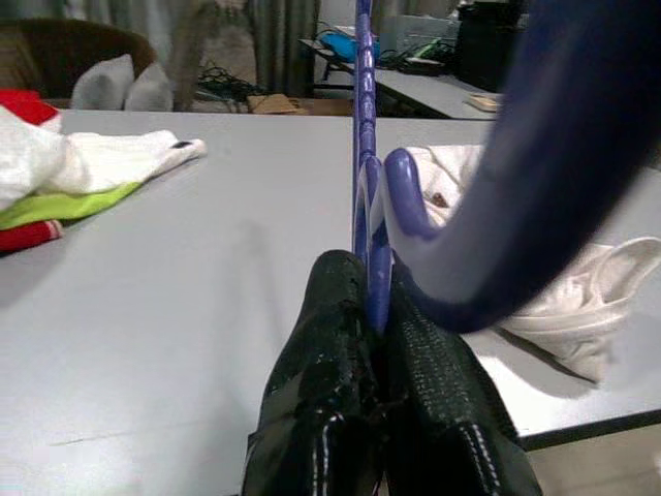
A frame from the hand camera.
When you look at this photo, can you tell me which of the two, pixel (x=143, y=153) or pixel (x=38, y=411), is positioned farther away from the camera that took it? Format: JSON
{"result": "pixel (x=143, y=153)"}
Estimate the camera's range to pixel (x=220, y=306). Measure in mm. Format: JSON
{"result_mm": 306}
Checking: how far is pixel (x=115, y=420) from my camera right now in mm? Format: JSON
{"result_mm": 219}
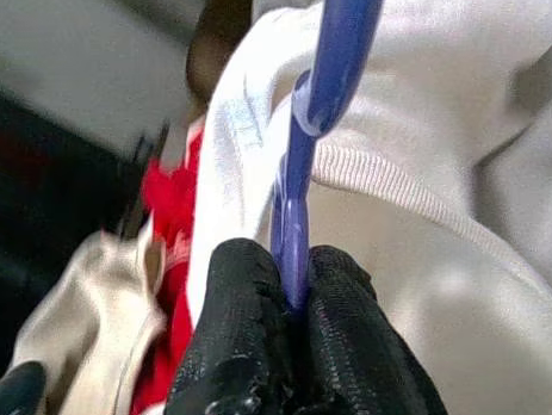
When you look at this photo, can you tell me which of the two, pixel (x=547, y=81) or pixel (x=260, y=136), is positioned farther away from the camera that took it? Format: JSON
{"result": "pixel (x=547, y=81)"}
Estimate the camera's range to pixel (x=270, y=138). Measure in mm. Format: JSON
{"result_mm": 149}
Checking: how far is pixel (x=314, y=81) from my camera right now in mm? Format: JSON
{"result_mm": 69}
